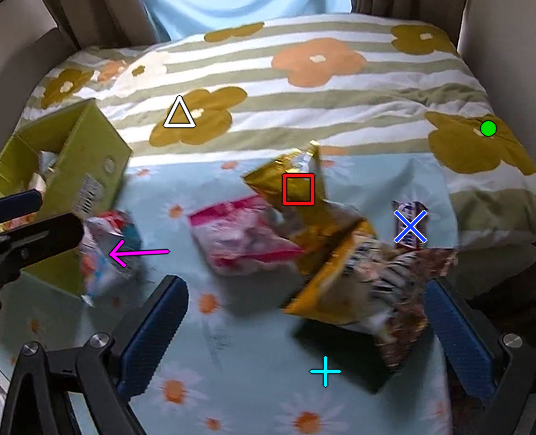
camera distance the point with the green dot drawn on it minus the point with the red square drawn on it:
207 millimetres.
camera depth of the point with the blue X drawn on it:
248 millimetres.
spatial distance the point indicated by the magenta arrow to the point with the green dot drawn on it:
704 millimetres.
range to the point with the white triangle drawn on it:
770 millimetres.
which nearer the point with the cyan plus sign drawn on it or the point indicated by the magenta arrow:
The point with the cyan plus sign drawn on it.
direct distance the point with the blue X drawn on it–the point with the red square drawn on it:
113 millimetres.
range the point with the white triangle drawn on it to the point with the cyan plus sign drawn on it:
768 millimetres.
